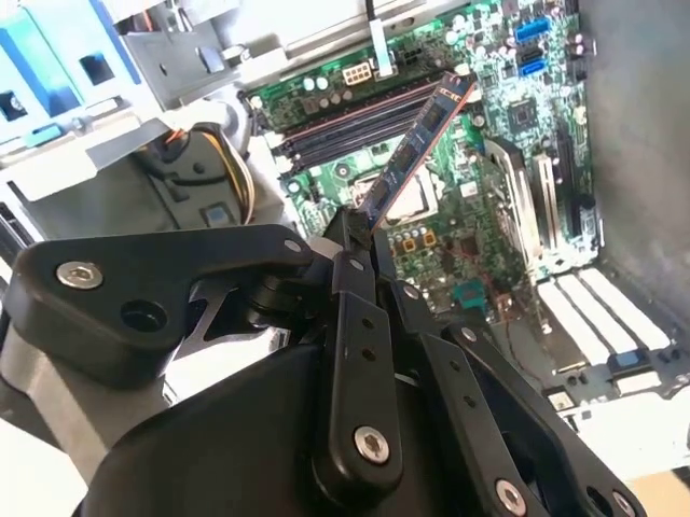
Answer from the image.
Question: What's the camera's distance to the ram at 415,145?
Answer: Approx. 15.1 centimetres

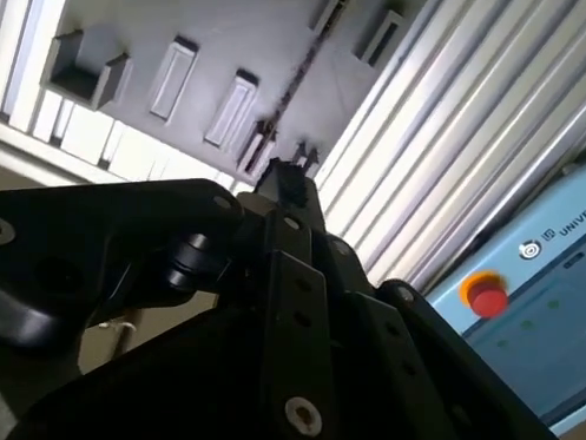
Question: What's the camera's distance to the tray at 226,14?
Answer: Approx. 30.5 centimetres

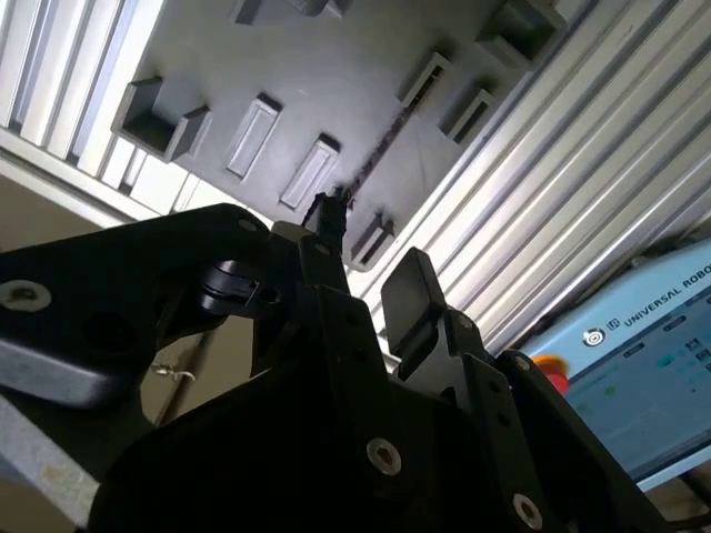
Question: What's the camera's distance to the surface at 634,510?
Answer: Approx. 7.8 centimetres

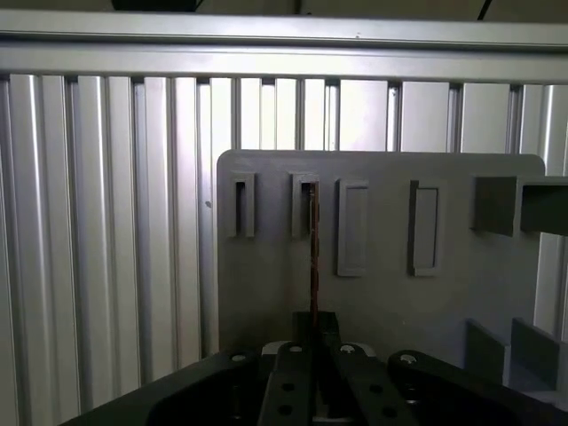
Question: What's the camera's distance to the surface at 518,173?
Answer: Approx. 21.9 centimetres

